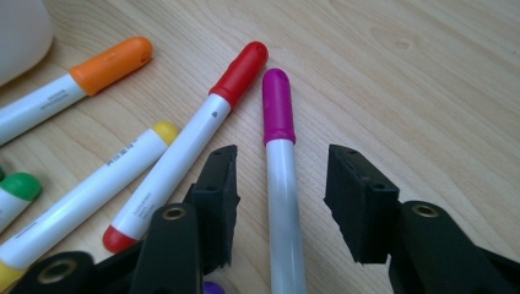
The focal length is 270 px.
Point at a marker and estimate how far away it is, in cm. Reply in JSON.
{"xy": [129, 226], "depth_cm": 11.9}
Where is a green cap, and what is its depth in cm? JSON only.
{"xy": [20, 185], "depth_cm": 12.6}
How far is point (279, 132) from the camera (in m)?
0.13
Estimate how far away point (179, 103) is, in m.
0.16
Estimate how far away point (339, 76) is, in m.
0.17
